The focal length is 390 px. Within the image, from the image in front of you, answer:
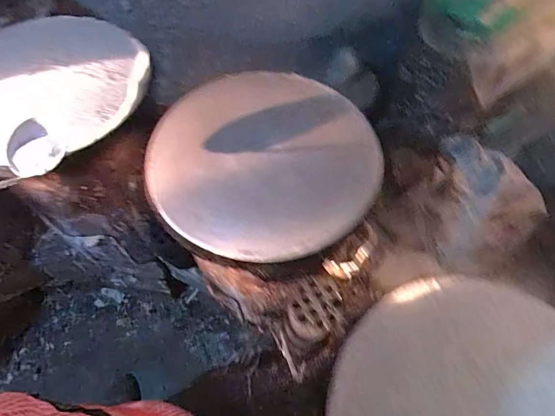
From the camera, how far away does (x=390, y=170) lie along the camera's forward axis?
5.262 ft

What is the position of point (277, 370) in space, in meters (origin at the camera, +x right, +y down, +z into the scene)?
(-0.001, 0.544, 1.286)

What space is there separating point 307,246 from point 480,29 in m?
1.081

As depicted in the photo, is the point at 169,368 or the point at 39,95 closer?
the point at 39,95

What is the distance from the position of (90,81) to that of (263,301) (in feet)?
1.805

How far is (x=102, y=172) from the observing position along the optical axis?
78.4 cm

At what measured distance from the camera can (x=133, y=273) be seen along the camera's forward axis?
49.32 inches

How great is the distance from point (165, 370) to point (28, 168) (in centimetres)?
102.1

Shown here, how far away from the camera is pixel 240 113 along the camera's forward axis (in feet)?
2.224

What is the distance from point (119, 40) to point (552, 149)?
1490 mm

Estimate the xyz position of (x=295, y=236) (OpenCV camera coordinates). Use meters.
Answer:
(0.027, 0.044, 0.588)

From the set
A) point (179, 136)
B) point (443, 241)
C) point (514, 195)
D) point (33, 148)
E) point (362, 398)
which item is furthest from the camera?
point (443, 241)

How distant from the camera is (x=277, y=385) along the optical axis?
1277 mm

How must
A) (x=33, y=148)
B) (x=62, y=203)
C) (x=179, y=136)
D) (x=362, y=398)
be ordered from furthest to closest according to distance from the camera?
(x=62, y=203)
(x=179, y=136)
(x=33, y=148)
(x=362, y=398)

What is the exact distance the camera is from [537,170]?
1473 millimetres

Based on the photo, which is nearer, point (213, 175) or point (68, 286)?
point (213, 175)

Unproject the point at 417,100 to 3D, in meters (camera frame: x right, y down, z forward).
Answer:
(0.519, -0.400, 1.428)

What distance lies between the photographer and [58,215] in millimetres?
836

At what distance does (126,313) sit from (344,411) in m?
1.145

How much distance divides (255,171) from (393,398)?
0.374 metres

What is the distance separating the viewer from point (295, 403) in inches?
49.23

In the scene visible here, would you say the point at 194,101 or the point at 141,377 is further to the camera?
the point at 141,377

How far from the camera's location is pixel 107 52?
859mm
